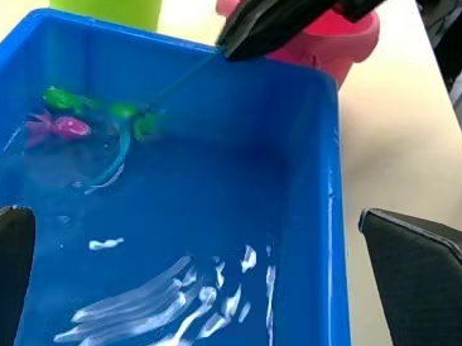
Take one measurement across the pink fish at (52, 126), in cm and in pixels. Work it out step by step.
Physical size ≈ 3.5 cm
Edges: (27, 131), (83, 121)
Size in the image = √((83 - 27)² + (131 - 121)²) = 57 px
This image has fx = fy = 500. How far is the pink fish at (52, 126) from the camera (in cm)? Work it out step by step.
Depth = focal length × physical size / size in the image = 500 × 3.5 / 57 = 30.7 cm
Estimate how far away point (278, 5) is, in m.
0.260
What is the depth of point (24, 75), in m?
0.293
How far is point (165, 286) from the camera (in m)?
0.247
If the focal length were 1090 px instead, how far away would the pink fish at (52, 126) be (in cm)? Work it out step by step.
Depth = focal length × physical size / size in the image = 1090 × 3.5 / 57 = 66.9 cm
